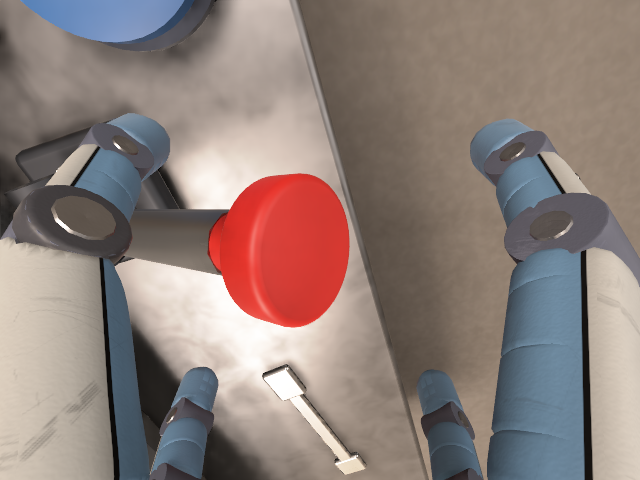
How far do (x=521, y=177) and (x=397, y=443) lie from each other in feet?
2.616

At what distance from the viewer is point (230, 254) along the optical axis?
0.388 feet

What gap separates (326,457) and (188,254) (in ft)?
2.429

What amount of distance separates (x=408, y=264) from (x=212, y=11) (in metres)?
1.355

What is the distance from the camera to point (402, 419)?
26.43 inches

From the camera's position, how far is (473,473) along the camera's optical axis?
11.3cm

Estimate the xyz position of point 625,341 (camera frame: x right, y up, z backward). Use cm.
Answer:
(4.2, -1.4, -4.4)

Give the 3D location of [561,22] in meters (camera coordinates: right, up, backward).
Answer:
(0.821, 0.740, -1.093)

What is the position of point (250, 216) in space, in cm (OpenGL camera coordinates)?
(-2.5, 0.8, -11.6)

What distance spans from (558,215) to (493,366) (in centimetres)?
221.8

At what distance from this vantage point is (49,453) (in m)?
0.037

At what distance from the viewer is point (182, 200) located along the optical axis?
42.1 centimetres

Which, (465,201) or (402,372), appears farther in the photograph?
(402,372)

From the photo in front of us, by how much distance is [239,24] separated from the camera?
335mm

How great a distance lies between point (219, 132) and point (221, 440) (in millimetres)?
623

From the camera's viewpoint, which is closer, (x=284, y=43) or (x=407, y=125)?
(x=284, y=43)

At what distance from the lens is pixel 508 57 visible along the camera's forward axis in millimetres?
1134

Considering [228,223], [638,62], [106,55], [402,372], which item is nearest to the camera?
[228,223]

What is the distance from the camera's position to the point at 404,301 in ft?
5.350

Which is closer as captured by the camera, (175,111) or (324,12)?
(175,111)

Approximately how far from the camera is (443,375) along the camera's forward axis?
15.9cm

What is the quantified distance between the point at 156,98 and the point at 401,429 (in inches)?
29.30

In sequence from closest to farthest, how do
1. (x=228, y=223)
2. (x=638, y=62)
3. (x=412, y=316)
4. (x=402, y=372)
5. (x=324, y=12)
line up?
(x=228, y=223) < (x=324, y=12) < (x=638, y=62) < (x=412, y=316) < (x=402, y=372)
